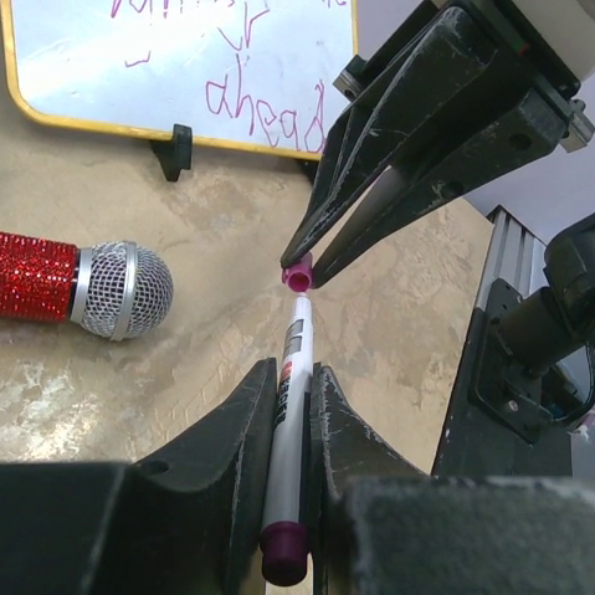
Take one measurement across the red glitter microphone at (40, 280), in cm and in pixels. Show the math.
Actual span ≈ 3.7 cm
Edge pixels: (36, 319), (46, 240)
Apparent span = √((46 − 36)² + (319 − 240)²) = 80 px
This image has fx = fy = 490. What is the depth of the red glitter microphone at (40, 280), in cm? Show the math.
Depth = focal length × actual span ÷ apparent span = 490 × 3.7 ÷ 80 = 22.7 cm
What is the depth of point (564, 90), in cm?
17.4
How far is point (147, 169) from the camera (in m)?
0.352
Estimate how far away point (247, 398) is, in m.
0.109
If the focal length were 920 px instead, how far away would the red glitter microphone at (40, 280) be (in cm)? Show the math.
Depth = focal length × actual span ÷ apparent span = 920 × 3.7 ÷ 80 = 42.5 cm
